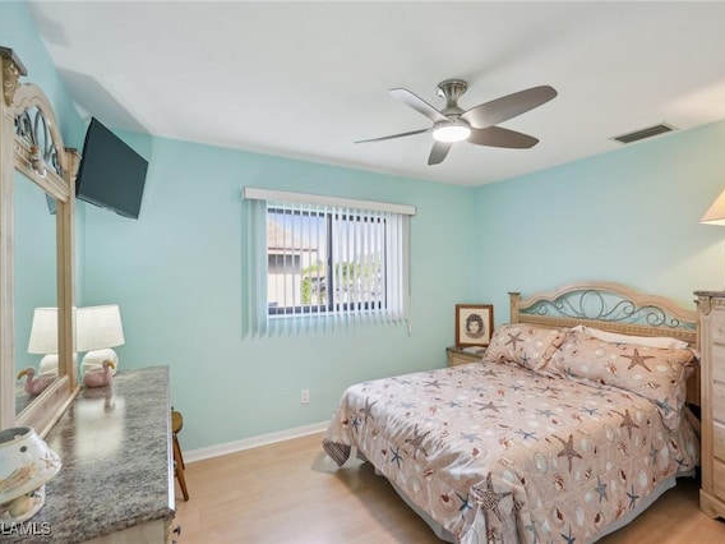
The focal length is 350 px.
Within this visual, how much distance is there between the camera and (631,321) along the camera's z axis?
2.77 meters

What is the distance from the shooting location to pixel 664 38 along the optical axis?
1505mm

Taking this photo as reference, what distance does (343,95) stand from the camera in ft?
6.61

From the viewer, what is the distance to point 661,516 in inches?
77.7

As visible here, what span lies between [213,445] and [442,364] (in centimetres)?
240

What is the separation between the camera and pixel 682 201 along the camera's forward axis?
2.48 m

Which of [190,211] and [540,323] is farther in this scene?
[540,323]

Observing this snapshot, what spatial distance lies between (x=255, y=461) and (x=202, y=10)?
2.81m

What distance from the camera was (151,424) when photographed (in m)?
1.32

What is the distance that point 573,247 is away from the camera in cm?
319

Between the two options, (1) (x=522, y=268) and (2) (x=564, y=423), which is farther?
(1) (x=522, y=268)

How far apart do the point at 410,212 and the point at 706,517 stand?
9.93 feet

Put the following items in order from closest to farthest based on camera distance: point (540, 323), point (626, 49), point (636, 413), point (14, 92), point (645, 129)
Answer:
point (14, 92) < point (626, 49) < point (636, 413) < point (645, 129) < point (540, 323)

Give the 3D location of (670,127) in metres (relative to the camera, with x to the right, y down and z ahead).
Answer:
(2.17, -1.02, 2.38)

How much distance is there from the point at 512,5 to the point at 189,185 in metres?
2.41

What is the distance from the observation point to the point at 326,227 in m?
3.26

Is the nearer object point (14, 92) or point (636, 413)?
point (14, 92)

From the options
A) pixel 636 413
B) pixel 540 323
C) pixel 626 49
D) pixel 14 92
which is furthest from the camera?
pixel 540 323

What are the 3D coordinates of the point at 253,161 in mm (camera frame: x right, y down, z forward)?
(-918, -934, 2964)

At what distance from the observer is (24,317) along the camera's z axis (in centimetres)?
117

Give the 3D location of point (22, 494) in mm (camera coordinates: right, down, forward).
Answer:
(-722, 473, 758)

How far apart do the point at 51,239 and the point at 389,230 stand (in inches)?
105

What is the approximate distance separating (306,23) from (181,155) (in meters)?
1.72
